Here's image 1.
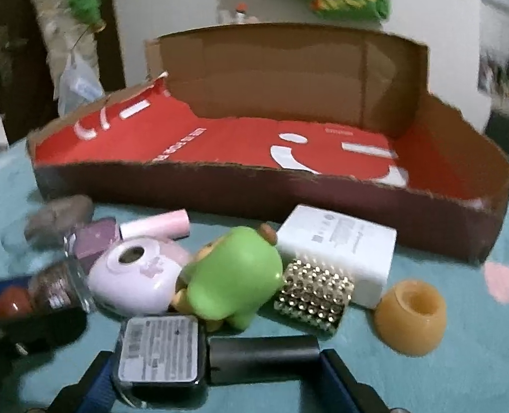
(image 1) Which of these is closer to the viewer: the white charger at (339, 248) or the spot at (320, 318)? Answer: the spot at (320, 318)
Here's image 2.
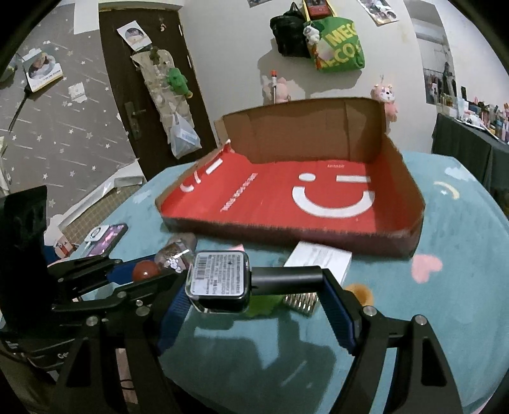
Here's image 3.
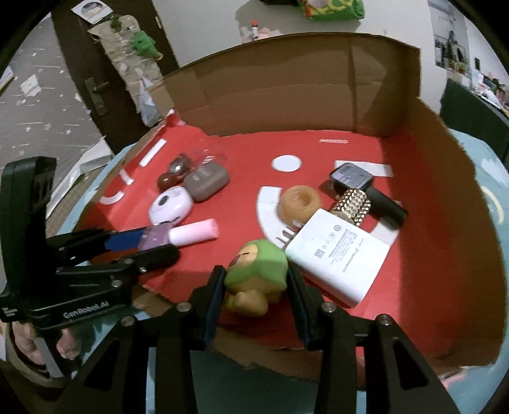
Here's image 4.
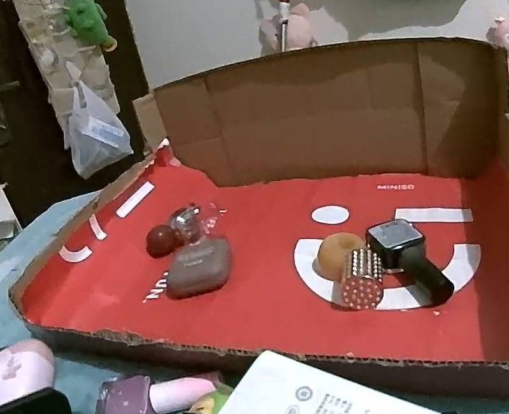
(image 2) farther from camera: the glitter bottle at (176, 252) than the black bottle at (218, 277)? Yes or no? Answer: yes
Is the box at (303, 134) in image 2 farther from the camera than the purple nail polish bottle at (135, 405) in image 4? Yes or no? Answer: yes
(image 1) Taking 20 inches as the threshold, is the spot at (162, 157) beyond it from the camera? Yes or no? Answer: no
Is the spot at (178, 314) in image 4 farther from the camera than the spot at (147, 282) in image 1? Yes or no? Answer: yes
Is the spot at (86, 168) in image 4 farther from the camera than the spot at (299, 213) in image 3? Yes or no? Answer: yes
